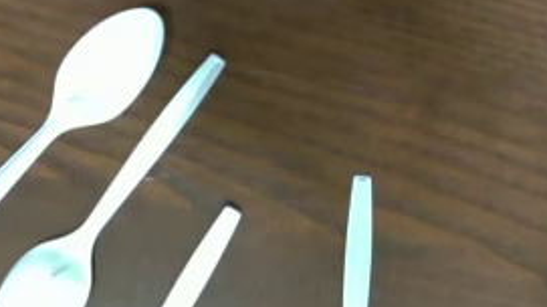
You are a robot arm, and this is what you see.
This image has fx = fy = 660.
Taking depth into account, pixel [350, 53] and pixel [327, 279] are 0.104 m apart.
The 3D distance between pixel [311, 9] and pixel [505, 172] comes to 0.116 m.
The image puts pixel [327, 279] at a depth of 0.295 m.
